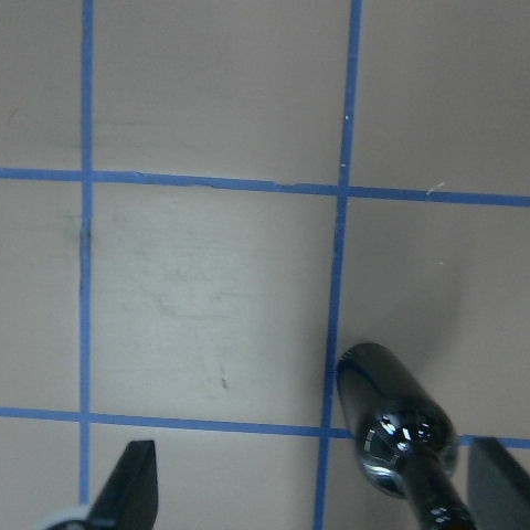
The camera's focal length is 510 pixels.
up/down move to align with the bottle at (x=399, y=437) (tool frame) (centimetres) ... 7.3 down
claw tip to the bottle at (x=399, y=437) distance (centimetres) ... 19.8
